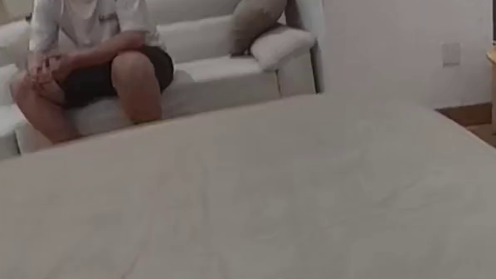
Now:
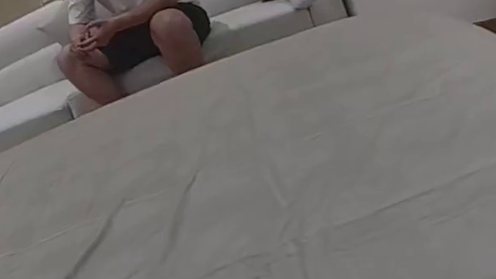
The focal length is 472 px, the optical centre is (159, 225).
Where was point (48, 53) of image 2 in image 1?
[3, 74]
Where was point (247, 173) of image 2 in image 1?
[194, 270]
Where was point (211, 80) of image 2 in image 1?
[167, 140]
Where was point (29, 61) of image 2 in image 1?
out of view
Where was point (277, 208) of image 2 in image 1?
out of view
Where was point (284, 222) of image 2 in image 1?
out of view
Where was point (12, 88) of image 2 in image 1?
out of view
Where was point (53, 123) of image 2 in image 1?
out of view
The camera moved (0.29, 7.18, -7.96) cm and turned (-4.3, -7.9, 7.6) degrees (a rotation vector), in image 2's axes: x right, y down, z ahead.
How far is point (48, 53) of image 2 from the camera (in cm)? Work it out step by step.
In image 1: (3, 74)
Lens distortion: too large to triangulate
Depth by eye ≈ 252.3 cm
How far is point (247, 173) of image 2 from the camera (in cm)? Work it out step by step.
In image 1: (194, 270)
Lens distortion: small
Corrected for the turn = (194, 270) rotated by (4.3, 7.9, -7.6) degrees = (264, 226)
Parallax in y = 226 - 173 = 53 px
Pixels from centre = 226 - 225 = 1 px
Depth = (focal length · move down - pixels from centre · move ahead) / parallax = (472 · 7.18 - 1 · (-7.96)) / 53 = (3388.96 - (-7.96)) / 53 = 3396.92 / 53 = 64.1 cm
